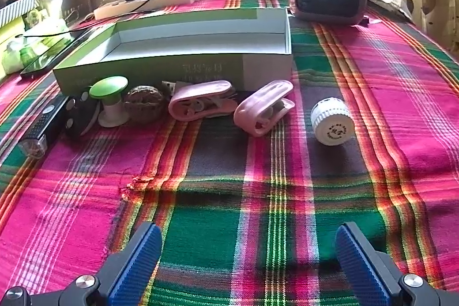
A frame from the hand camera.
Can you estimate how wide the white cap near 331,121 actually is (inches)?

About 1 in, judging by the image.

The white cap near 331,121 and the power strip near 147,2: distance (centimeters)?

roughly 53 cm

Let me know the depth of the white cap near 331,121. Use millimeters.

Maybe 159 mm.

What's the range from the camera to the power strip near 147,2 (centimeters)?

About 50 cm.

